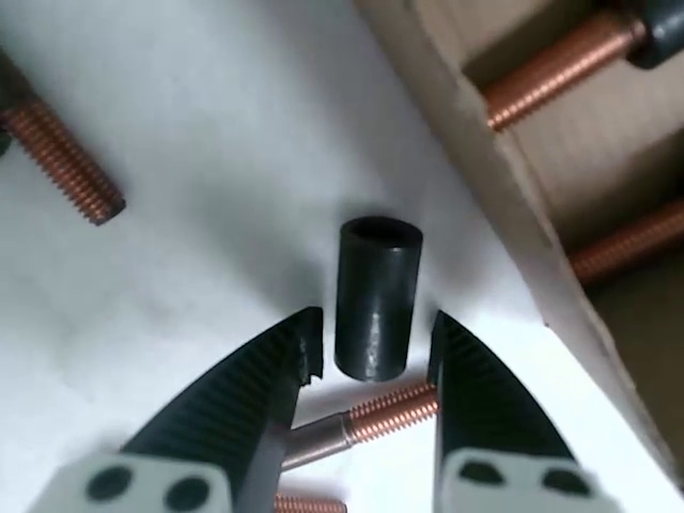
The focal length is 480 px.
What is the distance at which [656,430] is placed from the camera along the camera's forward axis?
68 mm

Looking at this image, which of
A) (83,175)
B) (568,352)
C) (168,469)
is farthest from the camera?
(568,352)

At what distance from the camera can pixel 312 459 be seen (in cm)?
12.7

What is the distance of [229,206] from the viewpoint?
10.9 cm

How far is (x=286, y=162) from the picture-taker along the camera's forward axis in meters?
0.105

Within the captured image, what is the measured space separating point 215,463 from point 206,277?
4.7cm

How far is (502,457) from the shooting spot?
0.079 meters

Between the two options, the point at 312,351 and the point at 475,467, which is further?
the point at 312,351

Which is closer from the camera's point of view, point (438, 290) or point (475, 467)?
point (475, 467)

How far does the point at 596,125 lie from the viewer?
0.099m

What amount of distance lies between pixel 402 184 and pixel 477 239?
0.073ft

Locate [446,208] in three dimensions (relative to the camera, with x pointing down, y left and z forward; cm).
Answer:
(-1.1, -2.1, 10.9)

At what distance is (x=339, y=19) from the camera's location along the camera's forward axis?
94 millimetres

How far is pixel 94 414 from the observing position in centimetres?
13.4

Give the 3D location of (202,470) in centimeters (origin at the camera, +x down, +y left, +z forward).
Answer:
(3.4, 2.3, 7.6)

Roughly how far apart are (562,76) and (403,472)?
11.3cm
